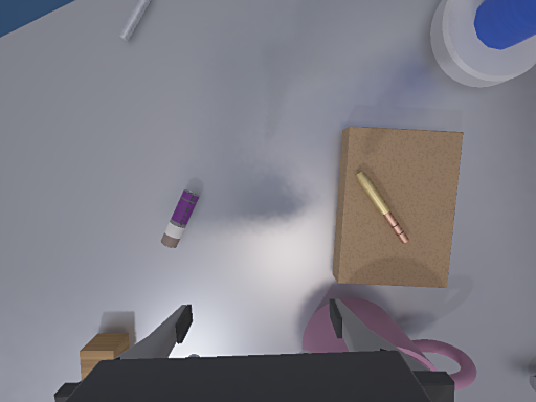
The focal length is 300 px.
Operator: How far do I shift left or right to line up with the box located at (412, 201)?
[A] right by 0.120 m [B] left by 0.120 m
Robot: A
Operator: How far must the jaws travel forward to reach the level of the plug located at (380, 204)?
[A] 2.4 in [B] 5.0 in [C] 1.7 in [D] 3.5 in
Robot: D
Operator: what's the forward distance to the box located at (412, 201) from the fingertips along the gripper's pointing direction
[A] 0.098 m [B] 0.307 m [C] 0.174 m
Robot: A
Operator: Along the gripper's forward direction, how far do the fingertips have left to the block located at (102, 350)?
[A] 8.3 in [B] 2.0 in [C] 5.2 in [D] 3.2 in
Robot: D
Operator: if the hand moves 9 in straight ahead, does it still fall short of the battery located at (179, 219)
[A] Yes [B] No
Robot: B
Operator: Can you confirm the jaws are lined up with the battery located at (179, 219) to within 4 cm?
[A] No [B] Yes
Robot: A
